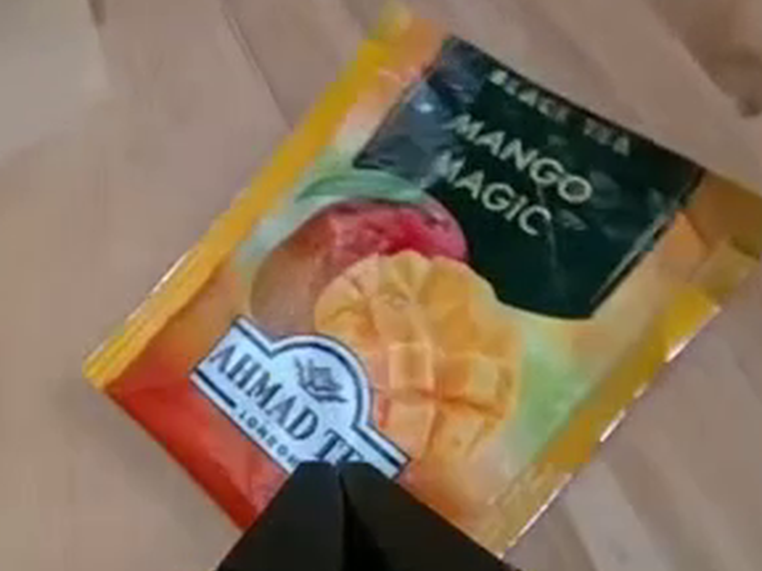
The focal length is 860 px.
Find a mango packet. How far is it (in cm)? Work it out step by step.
Pixel: (429, 305)
Opposite edges: (240, 525), (593, 114)
Apparent size = √((593 − 240)² + (525 − 114)²) = 542 px
True size ≈ 7.0 cm
Depth = focal length × true size / apparent size = 860 × 7.0 / 542 = 11.1 cm
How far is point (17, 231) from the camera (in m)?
0.153
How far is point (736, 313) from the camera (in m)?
0.094
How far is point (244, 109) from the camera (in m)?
0.139
